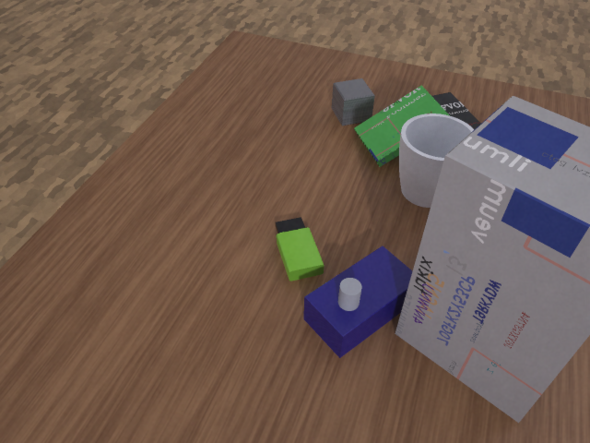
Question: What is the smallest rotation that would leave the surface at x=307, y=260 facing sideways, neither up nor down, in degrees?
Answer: 90

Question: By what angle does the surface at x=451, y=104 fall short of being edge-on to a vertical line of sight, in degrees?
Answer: 90

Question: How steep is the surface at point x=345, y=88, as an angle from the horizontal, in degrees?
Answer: 1

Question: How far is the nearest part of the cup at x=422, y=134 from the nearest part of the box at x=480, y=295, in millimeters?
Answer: 61

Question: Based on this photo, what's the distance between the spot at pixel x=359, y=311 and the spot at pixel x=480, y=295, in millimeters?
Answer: 80

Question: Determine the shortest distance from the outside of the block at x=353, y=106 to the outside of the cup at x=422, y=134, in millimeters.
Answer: 75

